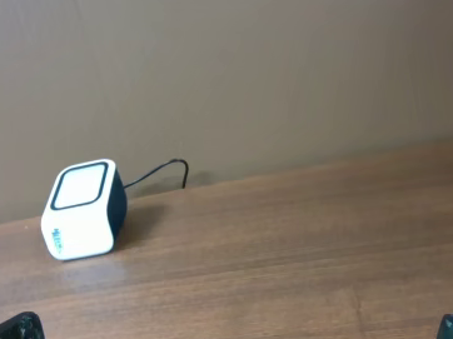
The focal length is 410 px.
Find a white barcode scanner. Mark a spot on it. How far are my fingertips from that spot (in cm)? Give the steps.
Where the fingertips would meet: at (239, 333), depth ≈ 9.5 cm
White barcode scanner: at (86, 204), depth ≈ 51.1 cm
Forward = object depth − fingertip depth = 51.1 − 9.5 = 41.6 cm
Right of the fingertips ≈ -19.3 cm
Down from the fingertips ≈ -0.9 cm
Total distance = √(forward² + right² + down²) = √(41.6² + (-19.3)² + (-0.9)²) = 45.9 cm
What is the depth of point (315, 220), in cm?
48.2
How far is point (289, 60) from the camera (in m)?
0.579
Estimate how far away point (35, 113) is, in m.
0.627
